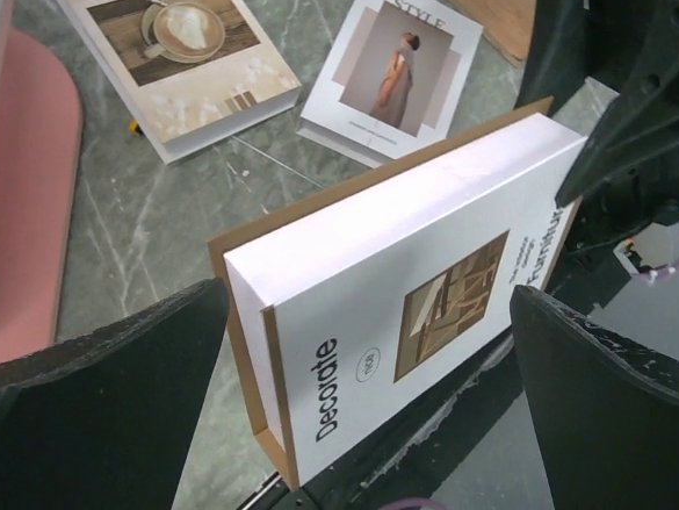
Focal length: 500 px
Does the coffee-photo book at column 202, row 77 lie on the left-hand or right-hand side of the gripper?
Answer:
left
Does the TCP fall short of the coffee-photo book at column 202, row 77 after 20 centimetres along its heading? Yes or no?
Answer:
yes
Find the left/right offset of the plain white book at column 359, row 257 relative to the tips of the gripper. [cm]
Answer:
0.5 to the left
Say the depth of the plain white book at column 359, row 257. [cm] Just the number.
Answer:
19.4
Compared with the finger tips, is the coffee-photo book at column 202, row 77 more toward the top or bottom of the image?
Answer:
top
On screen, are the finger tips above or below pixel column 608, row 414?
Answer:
above
